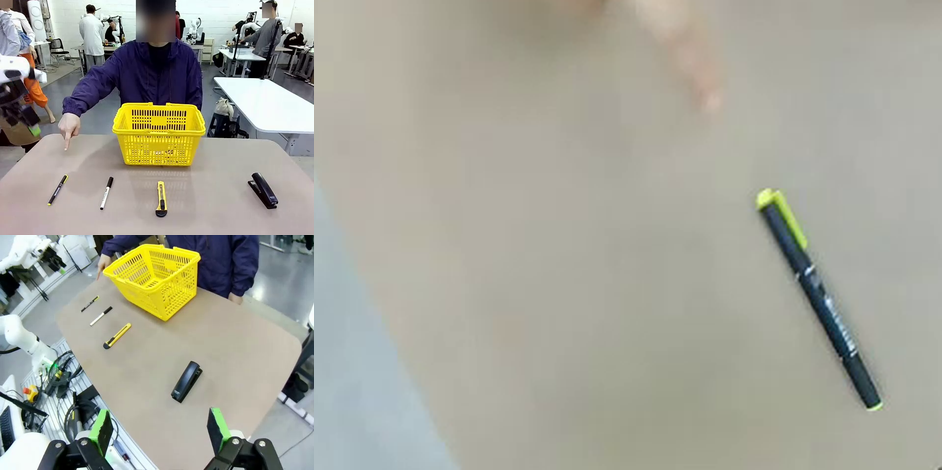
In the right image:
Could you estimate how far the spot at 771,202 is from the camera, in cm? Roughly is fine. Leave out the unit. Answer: 37
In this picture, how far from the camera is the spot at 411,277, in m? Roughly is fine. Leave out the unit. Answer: 0.42
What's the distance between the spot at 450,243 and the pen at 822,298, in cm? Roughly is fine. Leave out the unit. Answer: 21
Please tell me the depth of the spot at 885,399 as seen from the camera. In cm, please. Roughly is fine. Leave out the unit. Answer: 37
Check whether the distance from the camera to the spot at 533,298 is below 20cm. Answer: No.
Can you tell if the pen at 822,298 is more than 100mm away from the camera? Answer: Yes.
